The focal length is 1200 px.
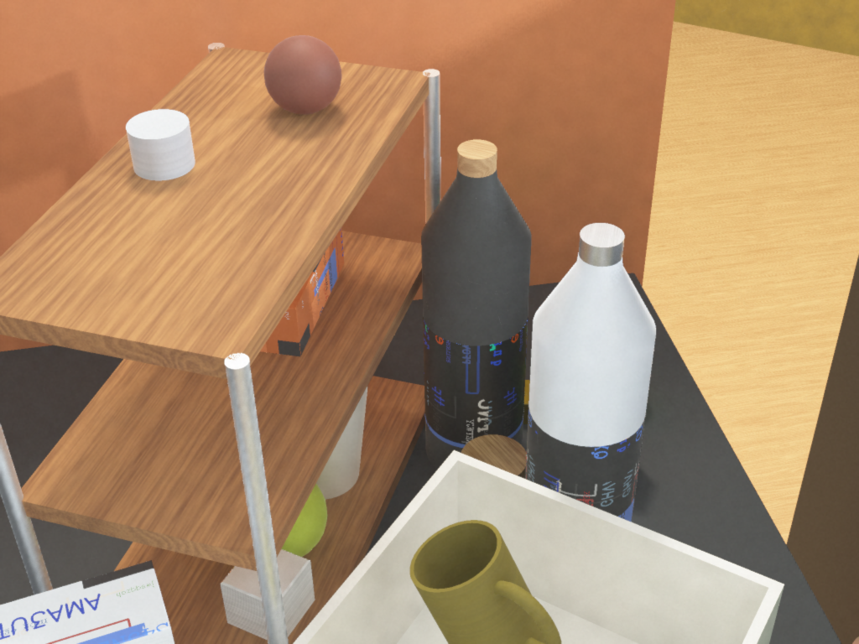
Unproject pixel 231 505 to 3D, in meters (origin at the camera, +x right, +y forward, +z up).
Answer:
(-0.133, 0.802, -0.123)

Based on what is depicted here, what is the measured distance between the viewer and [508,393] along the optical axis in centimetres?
101.3

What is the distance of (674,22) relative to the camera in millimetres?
3955

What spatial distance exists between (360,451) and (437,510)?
13.6cm

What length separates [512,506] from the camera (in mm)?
911

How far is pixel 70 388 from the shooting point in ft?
3.844

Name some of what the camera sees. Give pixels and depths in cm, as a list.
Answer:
- bottle (590, 379): 83.6 cm

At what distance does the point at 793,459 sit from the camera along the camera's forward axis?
2341mm

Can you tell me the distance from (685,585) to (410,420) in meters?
0.334

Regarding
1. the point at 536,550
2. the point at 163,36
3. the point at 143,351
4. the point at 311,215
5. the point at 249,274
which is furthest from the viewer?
the point at 163,36

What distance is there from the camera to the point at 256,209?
78.7cm

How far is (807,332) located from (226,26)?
191.3 cm

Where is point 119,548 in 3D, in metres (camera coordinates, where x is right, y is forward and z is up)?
(-0.261, 1.008, -0.191)

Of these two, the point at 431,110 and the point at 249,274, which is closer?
the point at 249,274

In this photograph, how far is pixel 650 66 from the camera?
1159 millimetres

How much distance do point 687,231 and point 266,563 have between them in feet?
7.782

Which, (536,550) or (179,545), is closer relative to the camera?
(179,545)

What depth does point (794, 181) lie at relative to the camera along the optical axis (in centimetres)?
315.5
